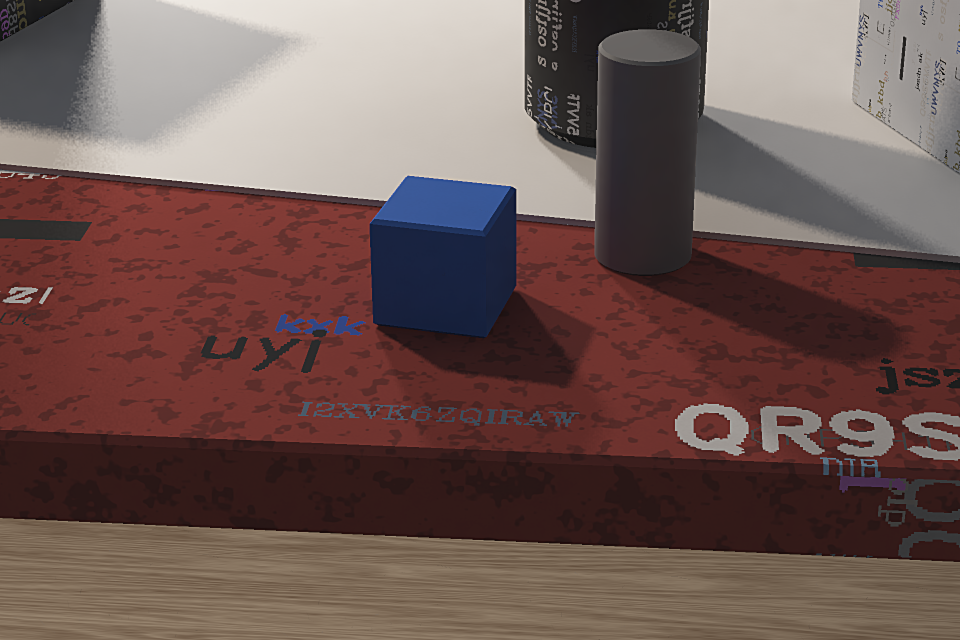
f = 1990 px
What distance is there between the block near (443, 256) and the surface at (876, 523)? I need it in centimeters. Round it. Answer: 14 centimetres
What distance is there between the cylinder near (646, 151) and the surface at (453, 314)? I need it in centimeters. Round it. Answer: 8 centimetres
What distance is there between the surface at (825, 0) and the surface at (711, 56)? I need it in centimeters. Round it. Answer: 9 centimetres
What distance is there between the surface at (114, 191) and the surface at (695, 146)? I need it in centimeters. Round it. Answer: 20 centimetres
What's the distance from my viewpoint to the block near (443, 256)? I need it in centimeters. Round it. Answer: 56 centimetres
Which has the larger depth value, the surface at (537, 237) or the surface at (711, 56)? Answer: the surface at (711, 56)
